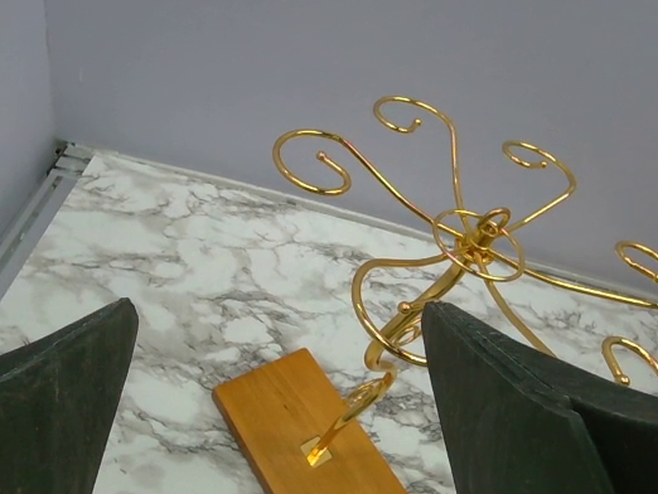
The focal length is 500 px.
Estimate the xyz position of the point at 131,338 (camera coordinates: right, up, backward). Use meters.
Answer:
(-0.059, -0.027, -0.144)

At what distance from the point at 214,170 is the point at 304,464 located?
1.528ft

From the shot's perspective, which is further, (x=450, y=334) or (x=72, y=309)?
(x=72, y=309)

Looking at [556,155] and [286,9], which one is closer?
[286,9]

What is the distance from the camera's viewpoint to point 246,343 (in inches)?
22.38

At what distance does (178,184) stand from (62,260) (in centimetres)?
20.9

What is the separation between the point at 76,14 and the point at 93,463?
64.2 centimetres

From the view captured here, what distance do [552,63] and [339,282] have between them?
1.277 ft

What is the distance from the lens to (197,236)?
658 mm

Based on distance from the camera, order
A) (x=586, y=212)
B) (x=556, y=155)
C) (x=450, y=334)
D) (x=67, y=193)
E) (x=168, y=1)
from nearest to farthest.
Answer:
(x=450, y=334), (x=168, y=1), (x=67, y=193), (x=556, y=155), (x=586, y=212)

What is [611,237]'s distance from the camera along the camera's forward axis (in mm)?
843

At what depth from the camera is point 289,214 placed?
74.9 cm

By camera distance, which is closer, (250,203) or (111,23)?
(111,23)

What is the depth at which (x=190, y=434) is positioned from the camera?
1.561 ft

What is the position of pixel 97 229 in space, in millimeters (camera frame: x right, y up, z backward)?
(-294, 21, -610)

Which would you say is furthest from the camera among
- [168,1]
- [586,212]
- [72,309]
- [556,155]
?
[586,212]

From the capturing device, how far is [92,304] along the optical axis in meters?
0.536

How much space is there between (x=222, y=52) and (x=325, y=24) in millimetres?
137

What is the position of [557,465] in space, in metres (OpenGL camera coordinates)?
(0.034, -0.033, -0.075)

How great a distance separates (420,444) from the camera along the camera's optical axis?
554 millimetres

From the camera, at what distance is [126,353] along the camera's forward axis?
0.459 feet

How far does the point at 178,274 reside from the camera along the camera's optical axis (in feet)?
1.981

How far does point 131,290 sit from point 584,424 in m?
0.564
